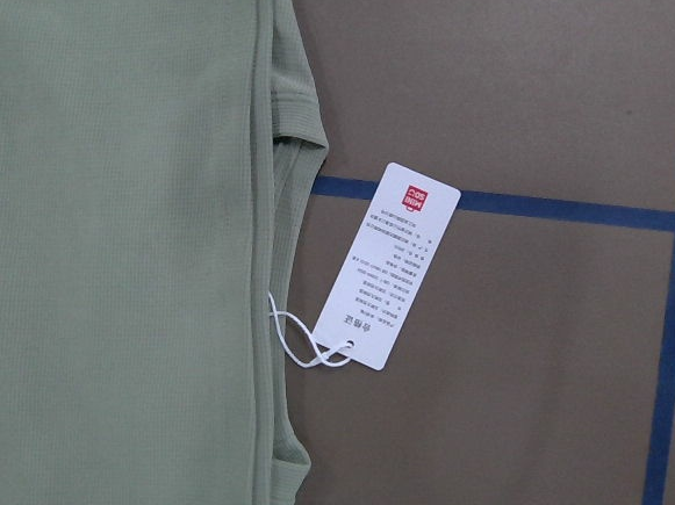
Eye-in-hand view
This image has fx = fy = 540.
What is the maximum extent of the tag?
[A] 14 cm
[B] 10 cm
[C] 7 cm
B
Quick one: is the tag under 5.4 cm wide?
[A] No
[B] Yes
B
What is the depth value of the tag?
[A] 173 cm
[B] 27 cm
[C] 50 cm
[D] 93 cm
B
